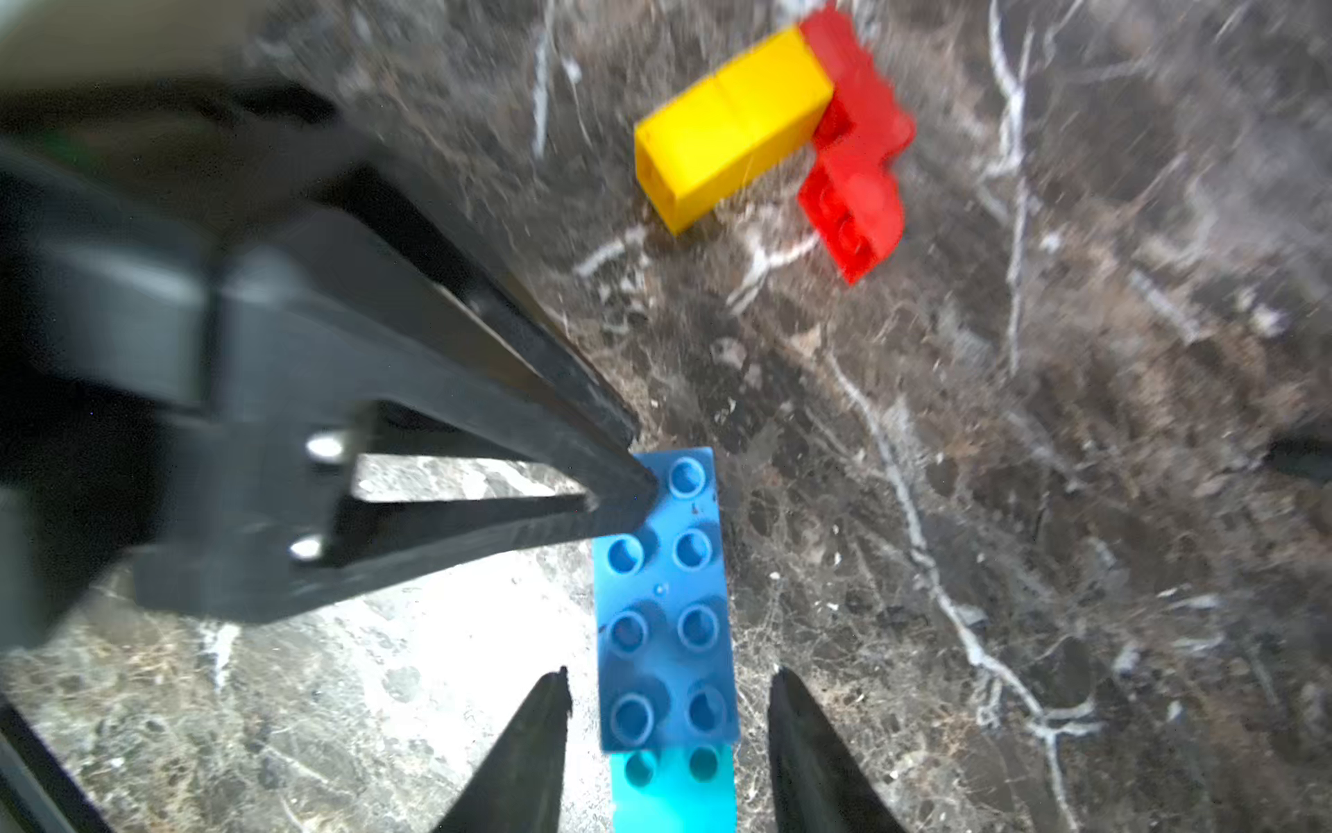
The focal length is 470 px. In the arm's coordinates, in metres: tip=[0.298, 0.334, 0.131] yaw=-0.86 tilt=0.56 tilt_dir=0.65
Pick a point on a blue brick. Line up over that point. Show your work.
Blue brick: at (662, 598)
Where the gripper would land: (660, 678)
Gap right in the image: about 0.000 m
Gap up in the image: about 0.016 m
Image right, in the arm's axes = (cos(yaw), sin(yaw)) = (cos(-0.86), sin(-0.86)) = (0.652, -0.758)
Image up, in the arm's axes = (-sin(yaw), cos(yaw)) = (0.758, 0.652)
Move = gap right * image right + gap up * image up = 0.000 * (0.652, -0.758) + 0.016 * (0.758, 0.652) = (0.012, 0.010) m
Target = tip + move = (0.298, 0.334) + (0.012, 0.010) = (0.310, 0.344) m
Distance to move = sqrt(0.012^2 + 0.010^2) = 0.016 m
Lined up before the move (within 0.02 m)? 0.016 < 0.02, so yes
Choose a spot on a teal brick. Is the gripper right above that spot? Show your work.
Teal brick: at (674, 792)
Where the gripper would land: (660, 678)
Gap right in the image: about 0.003 m
Gap up in the image: about -0.022 m
Image right, in the arm's axes = (cos(yaw), sin(yaw)) = (cos(-0.86), sin(-0.86)) = (0.652, -0.758)
Image up, in the arm's axes = (-sin(yaw), cos(yaw)) = (0.758, 0.652)
Move = gap right * image right + gap up * image up = 0.003 * (0.652, -0.758) + (-0.022) * (0.758, 0.652) = (-0.015, -0.017) m
Target = tip + move = (0.298, 0.334) + (-0.015, -0.017) = (0.283, 0.317) m
Distance to move = sqrt((-0.015)^2 + (-0.017)^2) = 0.023 m
Lined up (within 0.02 m)? 0.023 >= 0.02, so no
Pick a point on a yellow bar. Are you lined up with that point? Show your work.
Yellow bar: at (728, 130)
Where the gripper would land: (660, 678)
Gap right in the image: about 0.028 m
Gap up in the image: about 0.170 m
Image right, in the arm's axes = (cos(yaw), sin(yaw)) = (cos(-0.86), sin(-0.86)) = (0.652, -0.758)
Image up, in the arm's axes = (-sin(yaw), cos(yaw)) = (0.758, 0.652)
Move = gap right * image right + gap up * image up = 0.028 * (0.652, -0.758) + 0.170 * (0.758, 0.652) = (0.147, 0.090) m
Target = tip + move = (0.298, 0.334) + (0.147, 0.090) = (0.445, 0.424) m
Distance to move = sqrt(0.147^2 + 0.090^2) = 0.172 m
Lined up (within 0.02 m)? 0.172 >= 0.02, so no
